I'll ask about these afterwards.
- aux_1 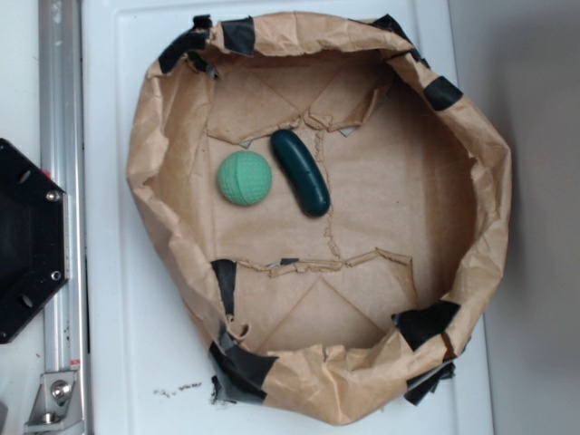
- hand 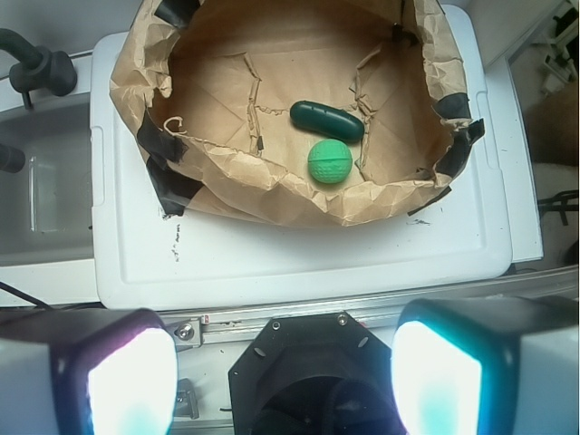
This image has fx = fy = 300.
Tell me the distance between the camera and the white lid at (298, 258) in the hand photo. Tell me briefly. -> 29.5 centimetres.
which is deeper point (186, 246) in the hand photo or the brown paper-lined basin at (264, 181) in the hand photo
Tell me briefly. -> Point (186, 246) in the hand photo, it's more distant.
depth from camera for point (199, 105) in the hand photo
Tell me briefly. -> It's roughly 29.9 centimetres from the lens.
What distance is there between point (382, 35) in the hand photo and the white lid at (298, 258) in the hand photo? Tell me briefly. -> roughly 24.3 centimetres
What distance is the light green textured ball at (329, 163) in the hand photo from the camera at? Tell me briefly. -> That's 26.2 centimetres.
